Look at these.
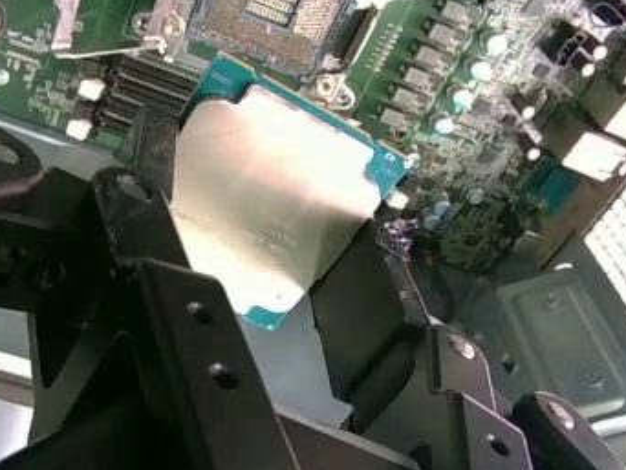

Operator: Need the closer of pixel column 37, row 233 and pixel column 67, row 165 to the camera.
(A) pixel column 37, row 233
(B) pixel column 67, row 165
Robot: A
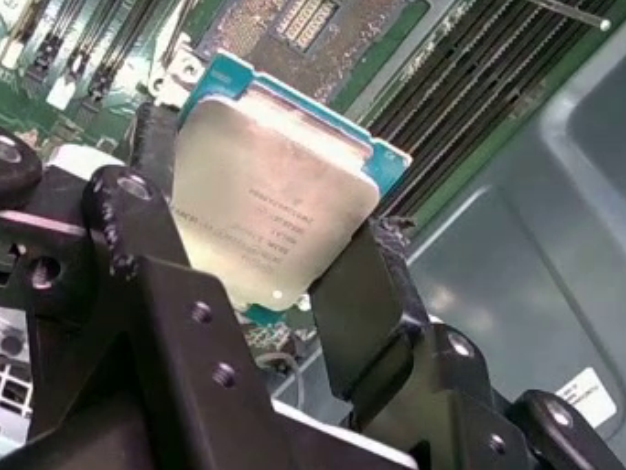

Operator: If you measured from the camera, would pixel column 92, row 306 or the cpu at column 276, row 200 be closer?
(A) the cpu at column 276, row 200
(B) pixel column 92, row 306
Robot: B
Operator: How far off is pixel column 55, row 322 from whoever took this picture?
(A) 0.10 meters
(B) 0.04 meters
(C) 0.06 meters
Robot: A
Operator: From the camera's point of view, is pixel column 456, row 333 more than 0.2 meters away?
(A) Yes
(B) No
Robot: B
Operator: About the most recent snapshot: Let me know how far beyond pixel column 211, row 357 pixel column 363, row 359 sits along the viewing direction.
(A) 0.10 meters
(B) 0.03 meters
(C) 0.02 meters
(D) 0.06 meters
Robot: D
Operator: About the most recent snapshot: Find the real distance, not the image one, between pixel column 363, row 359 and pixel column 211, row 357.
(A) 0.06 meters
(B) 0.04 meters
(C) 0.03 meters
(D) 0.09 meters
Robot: A
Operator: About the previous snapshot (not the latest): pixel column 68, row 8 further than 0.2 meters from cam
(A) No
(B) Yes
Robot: B
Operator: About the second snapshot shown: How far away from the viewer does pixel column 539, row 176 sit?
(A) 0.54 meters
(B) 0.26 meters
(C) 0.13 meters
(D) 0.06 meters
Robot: B
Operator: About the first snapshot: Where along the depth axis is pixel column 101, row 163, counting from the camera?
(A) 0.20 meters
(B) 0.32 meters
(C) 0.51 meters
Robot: B
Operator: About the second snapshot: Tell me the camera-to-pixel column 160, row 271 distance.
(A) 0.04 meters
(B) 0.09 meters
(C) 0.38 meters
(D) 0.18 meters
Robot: B
